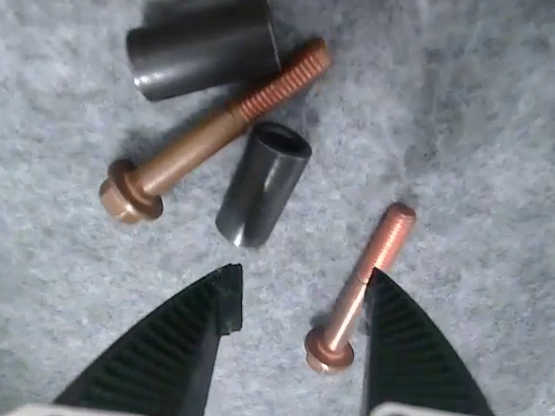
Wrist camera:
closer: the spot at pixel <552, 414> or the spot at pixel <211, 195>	the spot at pixel <211, 195>
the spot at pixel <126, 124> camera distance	5.0 inches
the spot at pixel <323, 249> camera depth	6.2 inches
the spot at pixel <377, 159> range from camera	5.4 inches
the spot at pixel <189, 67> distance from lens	4.1 inches
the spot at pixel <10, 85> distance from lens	4.7 inches
